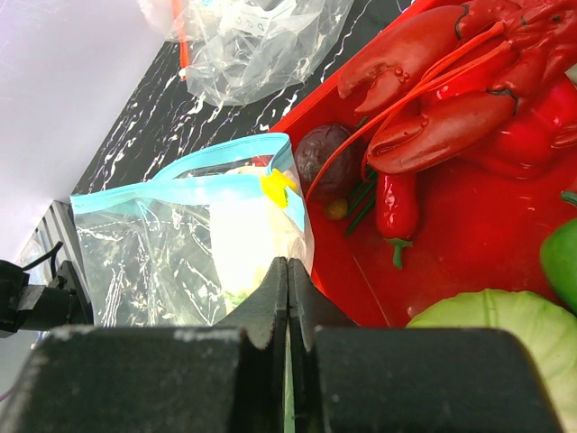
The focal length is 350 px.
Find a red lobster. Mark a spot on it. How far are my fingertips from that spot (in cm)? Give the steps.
Where the fingertips would meet: at (287, 266), depth ≈ 14.9 cm
Red lobster: at (506, 51), depth ≈ 18.5 cm
Forward = object depth − fingertip depth = 18.5 − 14.9 = 3.6 cm
Right of the fingertips ≈ 11.5 cm
Down from the fingertips ≈ -10.9 cm
Total distance = √(forward² + right² + down²) = √(3.6² + 11.5² + (-10.9)²) = 16.2 cm
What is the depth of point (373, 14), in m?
0.38
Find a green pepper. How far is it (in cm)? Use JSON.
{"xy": [560, 247], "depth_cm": 16.2}
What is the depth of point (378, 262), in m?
0.28
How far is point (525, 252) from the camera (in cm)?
22.5
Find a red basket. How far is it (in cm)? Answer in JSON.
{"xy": [485, 225], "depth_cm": 24.3}
